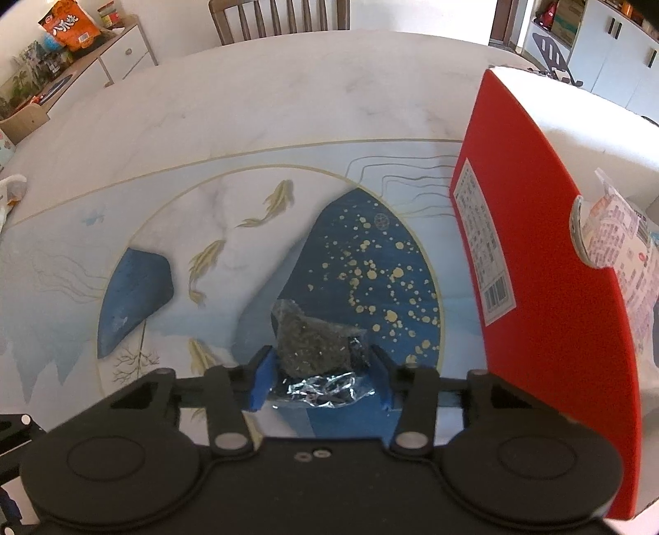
Compared with pixel (259, 55), is pixel (292, 227) closer to the camera? Yes.
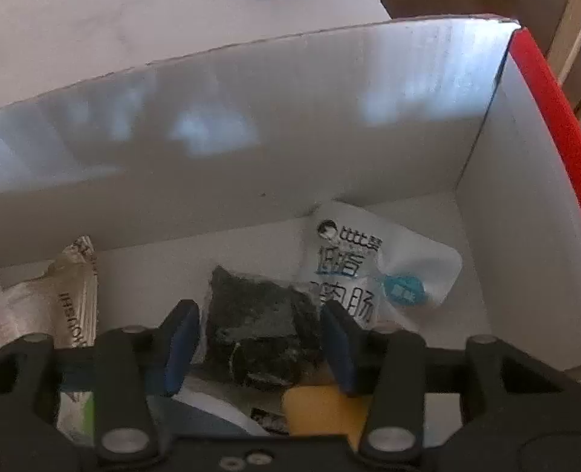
Compared with pixel (320, 109), is pixel (426, 162) closer to the camera? No.
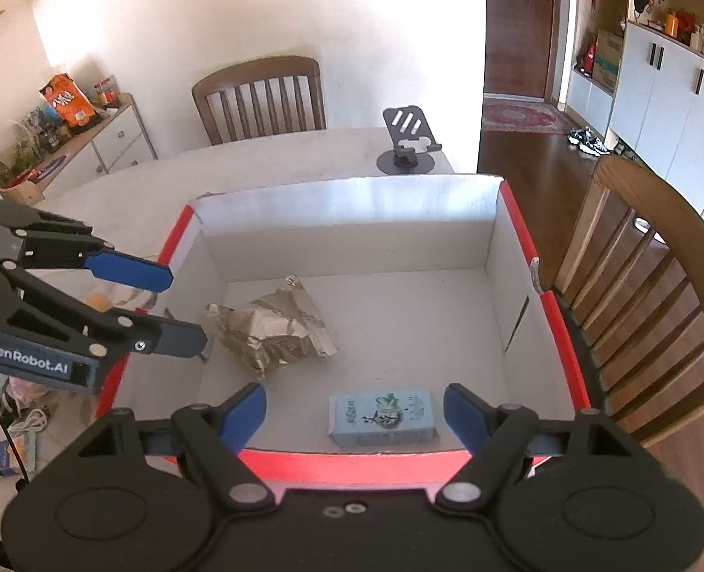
Compared with pixel (498, 183), is pixel (329, 133) closer to the camera? No.
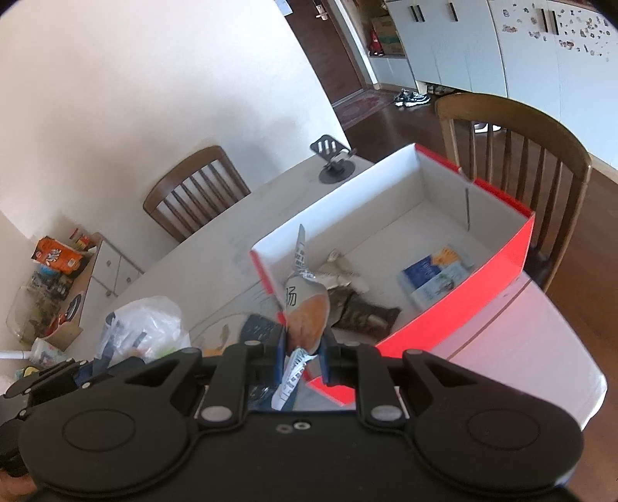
Compared with pixel (194, 234), is pixel (171, 373) closer to the camera? Yes.
